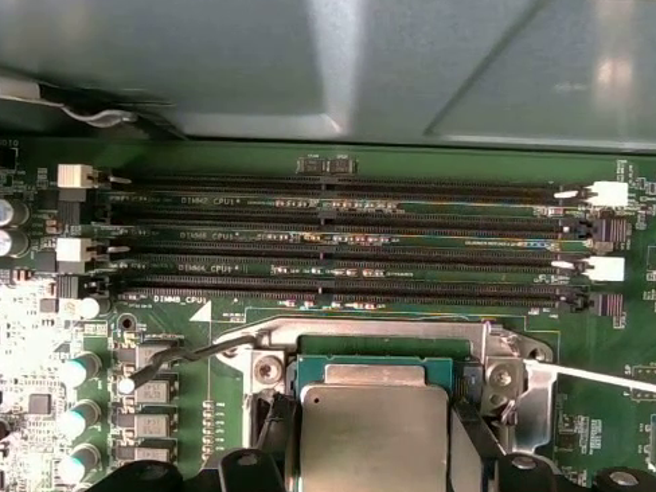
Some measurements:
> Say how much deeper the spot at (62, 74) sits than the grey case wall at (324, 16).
42 mm
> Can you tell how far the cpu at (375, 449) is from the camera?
153 mm
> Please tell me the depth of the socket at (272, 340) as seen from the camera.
163 mm
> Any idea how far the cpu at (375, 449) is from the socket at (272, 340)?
44 mm
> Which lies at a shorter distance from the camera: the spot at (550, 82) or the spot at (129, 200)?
the spot at (550, 82)
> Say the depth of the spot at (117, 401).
168 mm
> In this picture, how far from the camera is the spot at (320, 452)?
154 mm
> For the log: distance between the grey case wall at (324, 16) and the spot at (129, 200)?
108 mm
